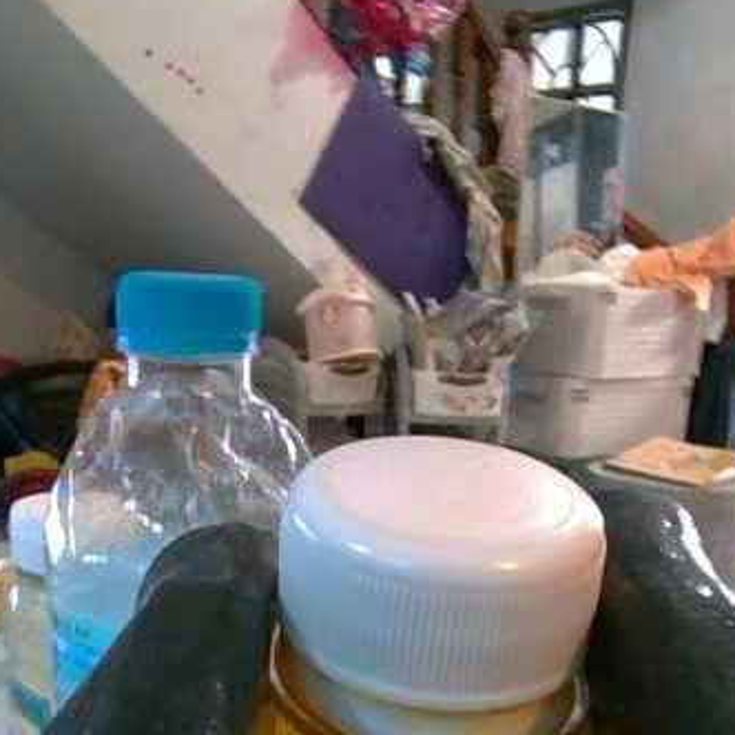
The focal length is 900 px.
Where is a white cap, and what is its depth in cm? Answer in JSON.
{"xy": [443, 563], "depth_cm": 6.7}
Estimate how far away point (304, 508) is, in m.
0.076
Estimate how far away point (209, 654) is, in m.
0.069
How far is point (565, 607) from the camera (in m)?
0.070
